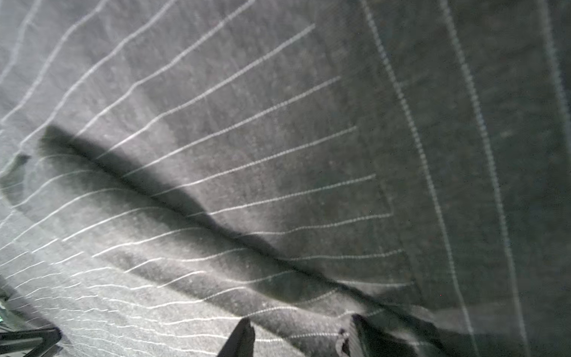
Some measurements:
(1) What's the depth of the spot at pixel 234,312 in this frame, in centimetres?
Solution: ~12 cm
(2) How far away does the spot at pixel 245,196 sit from the point where this was shot, in centimetres?
Solution: ~9 cm
(3) depth of the spot at pixel 450,77
(Unit: centimetres)
Solution: ~5 cm
(4) i need the depth for the spot at pixel 37,301
(Unit: centimetres)
Solution: ~30 cm
(5) Determine whether the spot at pixel 353,178 is positioned farther from the camera than the spot at pixel 295,286.
Solution: no
